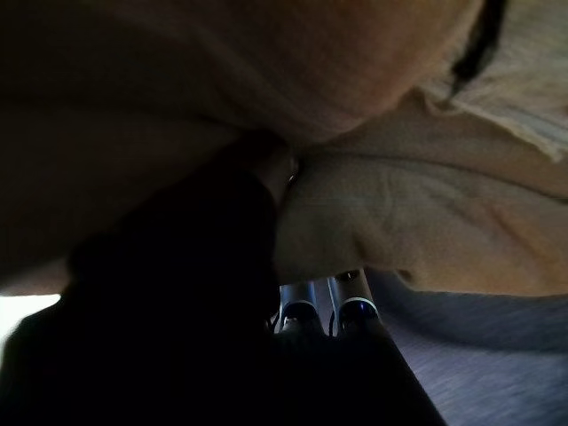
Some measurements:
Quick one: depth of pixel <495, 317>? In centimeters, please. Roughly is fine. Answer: ~29 centimeters
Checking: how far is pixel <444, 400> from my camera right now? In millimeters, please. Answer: ~249 millimeters
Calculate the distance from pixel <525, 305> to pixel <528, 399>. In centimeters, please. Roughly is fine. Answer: ~8 centimeters
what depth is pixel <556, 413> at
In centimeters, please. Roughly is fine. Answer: ~19 centimeters
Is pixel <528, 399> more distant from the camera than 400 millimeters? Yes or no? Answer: no
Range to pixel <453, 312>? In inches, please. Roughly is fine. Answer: ~14 inches
